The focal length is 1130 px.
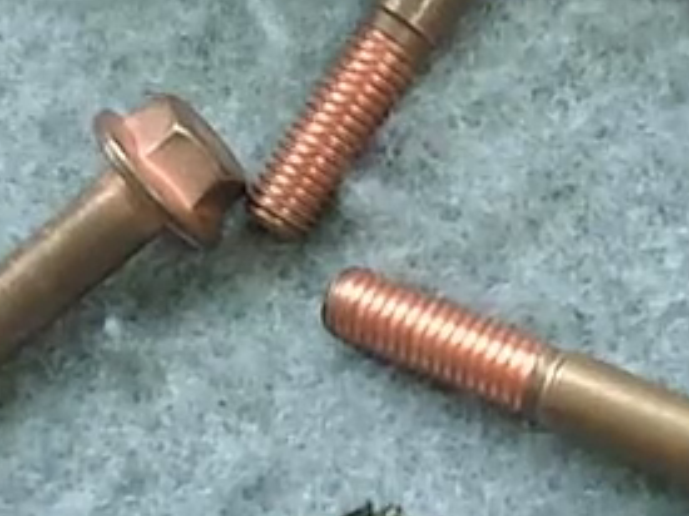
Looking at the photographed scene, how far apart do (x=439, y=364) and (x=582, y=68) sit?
42mm

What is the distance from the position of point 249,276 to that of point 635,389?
0.171ft

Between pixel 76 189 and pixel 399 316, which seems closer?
pixel 399 316

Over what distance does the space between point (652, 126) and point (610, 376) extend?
0.03 metres

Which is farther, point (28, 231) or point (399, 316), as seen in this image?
point (28, 231)

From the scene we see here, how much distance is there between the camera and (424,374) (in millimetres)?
141

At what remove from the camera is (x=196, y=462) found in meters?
0.15

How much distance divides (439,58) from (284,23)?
2.2cm

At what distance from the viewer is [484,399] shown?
134 mm

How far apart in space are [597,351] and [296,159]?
0.145ft

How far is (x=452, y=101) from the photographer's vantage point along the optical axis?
0.15 m

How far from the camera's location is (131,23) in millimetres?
159

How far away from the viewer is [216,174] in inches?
5.46

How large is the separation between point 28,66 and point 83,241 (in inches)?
1.29

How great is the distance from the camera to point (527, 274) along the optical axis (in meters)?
0.14

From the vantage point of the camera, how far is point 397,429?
14.1 cm

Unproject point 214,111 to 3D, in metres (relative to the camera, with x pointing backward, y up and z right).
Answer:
(-0.154, 0.019, -0.017)

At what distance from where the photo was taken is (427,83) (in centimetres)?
14.8

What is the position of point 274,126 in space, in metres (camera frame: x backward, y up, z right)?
(-0.152, 0.017, -0.009)

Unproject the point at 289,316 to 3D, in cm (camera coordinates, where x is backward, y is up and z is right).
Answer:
(-14.7, -0.8, -0.7)
